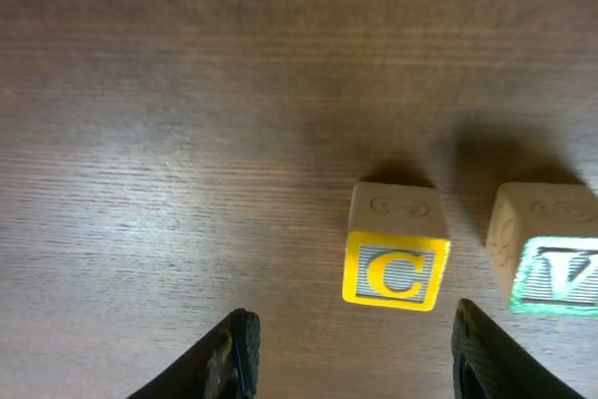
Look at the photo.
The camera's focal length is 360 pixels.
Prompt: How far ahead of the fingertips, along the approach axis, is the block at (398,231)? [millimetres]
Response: 20 mm

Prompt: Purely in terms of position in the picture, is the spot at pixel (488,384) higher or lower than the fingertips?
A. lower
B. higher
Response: A

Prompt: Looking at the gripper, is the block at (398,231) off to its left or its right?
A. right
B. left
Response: A

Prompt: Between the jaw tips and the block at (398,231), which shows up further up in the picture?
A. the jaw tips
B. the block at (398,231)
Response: B

